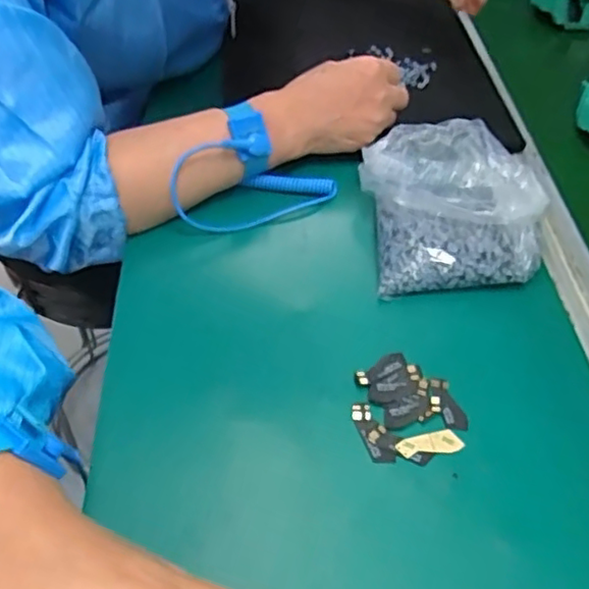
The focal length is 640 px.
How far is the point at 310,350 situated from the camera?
53.5 centimetres

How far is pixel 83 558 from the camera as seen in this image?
22.7cm

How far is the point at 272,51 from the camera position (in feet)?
2.147

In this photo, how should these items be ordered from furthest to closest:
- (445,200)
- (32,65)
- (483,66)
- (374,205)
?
(483,66) → (374,205) → (445,200) → (32,65)

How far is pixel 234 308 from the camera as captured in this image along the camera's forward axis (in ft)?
1.828

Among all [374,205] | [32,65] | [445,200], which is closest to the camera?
[32,65]

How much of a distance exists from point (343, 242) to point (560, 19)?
43.4 centimetres

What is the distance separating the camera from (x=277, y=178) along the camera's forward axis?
504 millimetres

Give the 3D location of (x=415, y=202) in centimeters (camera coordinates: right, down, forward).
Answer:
(8.4, -6.4, 45.5)

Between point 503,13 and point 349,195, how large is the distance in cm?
41.9

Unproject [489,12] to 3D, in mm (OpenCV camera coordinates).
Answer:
(229, -330, 775)

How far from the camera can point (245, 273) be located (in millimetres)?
550

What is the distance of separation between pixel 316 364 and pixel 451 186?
0.602 ft

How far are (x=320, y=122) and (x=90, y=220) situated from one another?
197mm

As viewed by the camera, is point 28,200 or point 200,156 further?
point 200,156

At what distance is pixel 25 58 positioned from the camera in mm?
394

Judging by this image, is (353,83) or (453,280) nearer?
(453,280)

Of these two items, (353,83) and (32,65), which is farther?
(353,83)

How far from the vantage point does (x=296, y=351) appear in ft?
1.768

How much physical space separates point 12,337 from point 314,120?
11.30 inches

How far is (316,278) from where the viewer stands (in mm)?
528

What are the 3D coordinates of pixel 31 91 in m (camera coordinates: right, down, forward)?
(-0.163, -0.125, 0.396)

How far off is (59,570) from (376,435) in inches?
7.45
